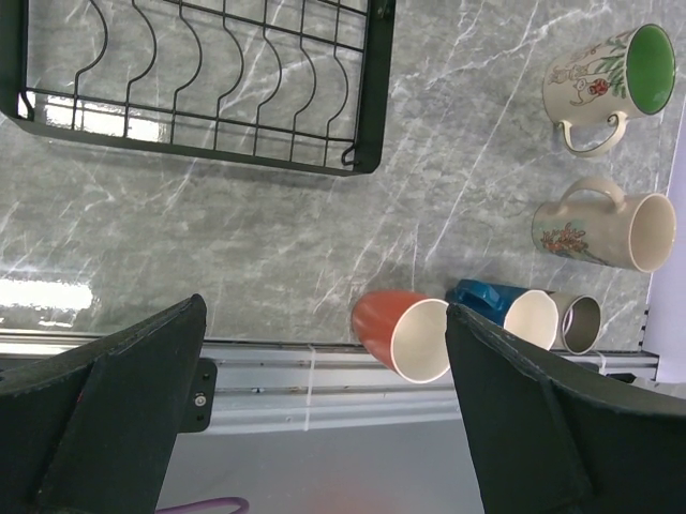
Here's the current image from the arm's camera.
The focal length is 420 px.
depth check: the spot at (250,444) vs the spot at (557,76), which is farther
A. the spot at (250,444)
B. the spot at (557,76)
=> B
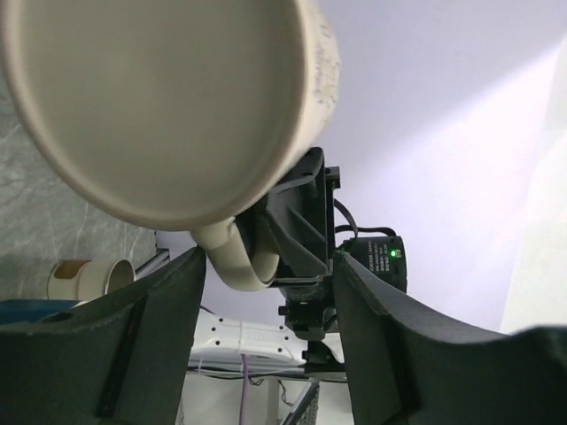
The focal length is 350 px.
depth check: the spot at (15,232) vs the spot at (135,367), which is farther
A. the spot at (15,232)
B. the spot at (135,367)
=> A
